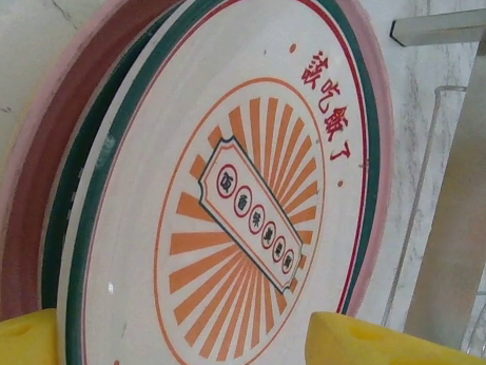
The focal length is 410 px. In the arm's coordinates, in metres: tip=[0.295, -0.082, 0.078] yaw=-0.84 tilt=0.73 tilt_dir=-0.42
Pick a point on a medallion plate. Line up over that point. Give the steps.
Medallion plate: at (240, 215)
Where the gripper would land: (145, 301)
Gap right in the picture ≈ 0.047 m
Gap up in the picture ≈ 0.013 m
Picture right, in the arm's axes = (cos(yaw), sin(yaw)) = (cos(-0.84), sin(-0.84)) = (0.667, -0.745)
Picture up, in the arm's axes = (-sin(yaw), cos(yaw)) = (0.745, 0.667)
Move = gap right × picture right + gap up × picture up = 0.047 × (0.667, -0.745) + 0.013 × (0.745, 0.667) = (0.041, -0.026) m
Target = tip + move = (0.295, -0.082) + (0.041, -0.026) = (0.336, -0.108) m
Length of the move = √(0.041² + (-0.026)²) = 0.049 m
Already lined up (within 0.02 m)? 0.049 ≥ 0.02, so no
